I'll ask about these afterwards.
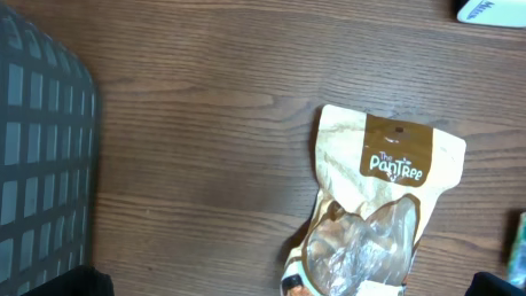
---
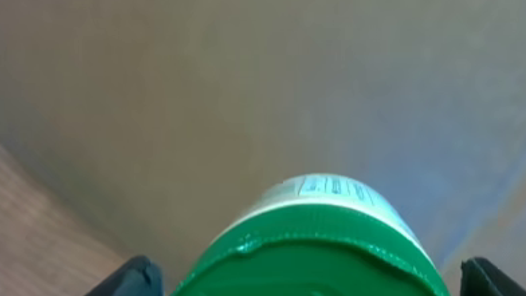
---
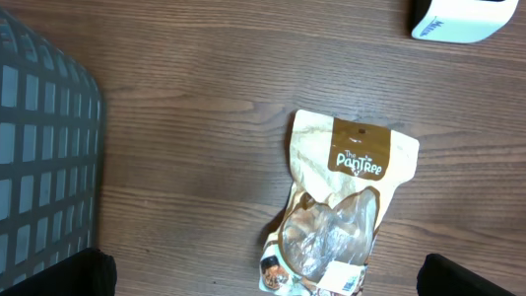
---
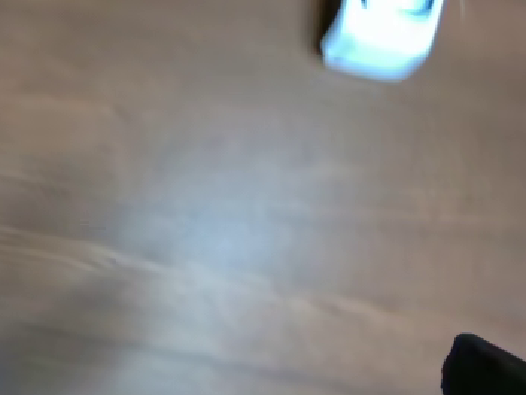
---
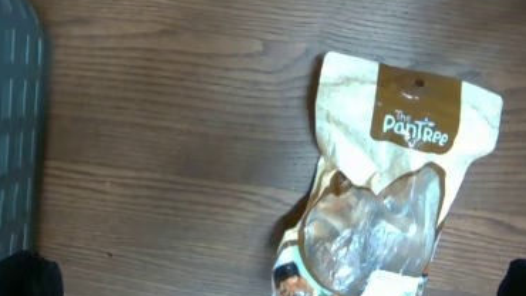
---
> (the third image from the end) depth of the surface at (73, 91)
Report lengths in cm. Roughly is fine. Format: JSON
{"value_cm": 29}
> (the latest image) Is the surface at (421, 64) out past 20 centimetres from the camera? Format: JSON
{"value": true}
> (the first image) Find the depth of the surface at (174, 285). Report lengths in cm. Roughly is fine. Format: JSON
{"value_cm": 40}
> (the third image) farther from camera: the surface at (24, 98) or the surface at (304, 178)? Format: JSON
{"value": "surface at (304, 178)"}
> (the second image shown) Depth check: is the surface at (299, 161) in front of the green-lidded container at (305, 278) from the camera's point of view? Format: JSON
{"value": false}
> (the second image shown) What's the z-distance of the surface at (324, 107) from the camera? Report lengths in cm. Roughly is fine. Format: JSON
{"value_cm": 22}
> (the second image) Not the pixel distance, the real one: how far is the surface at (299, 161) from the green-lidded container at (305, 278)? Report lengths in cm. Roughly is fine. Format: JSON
{"value_cm": 17}
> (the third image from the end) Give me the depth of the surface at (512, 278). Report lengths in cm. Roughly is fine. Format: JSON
{"value_cm": 40}
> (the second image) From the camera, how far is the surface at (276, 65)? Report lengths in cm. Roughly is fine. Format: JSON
{"value_cm": 23}
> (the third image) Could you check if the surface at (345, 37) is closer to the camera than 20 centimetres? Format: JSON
{"value": false}
